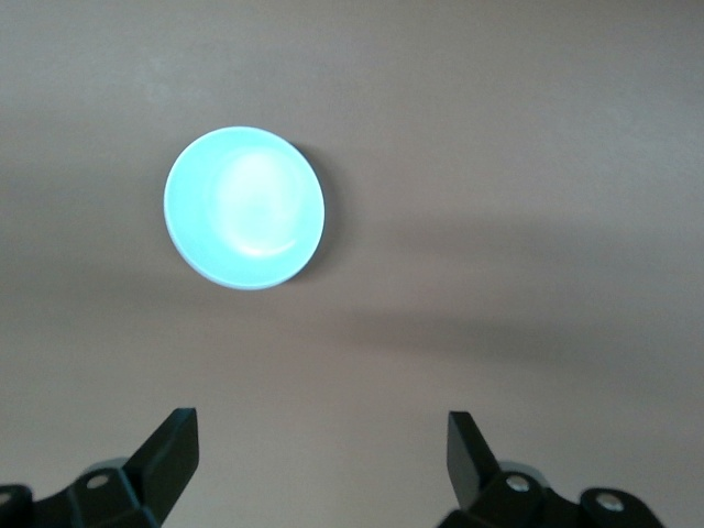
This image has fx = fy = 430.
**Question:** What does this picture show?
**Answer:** A round, light turquoise bowl-like object sits on a plain greyish surface, with two black gripper fingers reaching in from the bottom corners.

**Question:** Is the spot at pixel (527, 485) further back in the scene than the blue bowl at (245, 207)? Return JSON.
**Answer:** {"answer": false}

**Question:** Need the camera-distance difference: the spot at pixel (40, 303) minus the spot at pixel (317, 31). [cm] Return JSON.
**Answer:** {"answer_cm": 6.4}

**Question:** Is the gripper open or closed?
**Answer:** The gripper is open.

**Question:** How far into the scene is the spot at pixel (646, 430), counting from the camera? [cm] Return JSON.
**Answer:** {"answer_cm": 38.8}

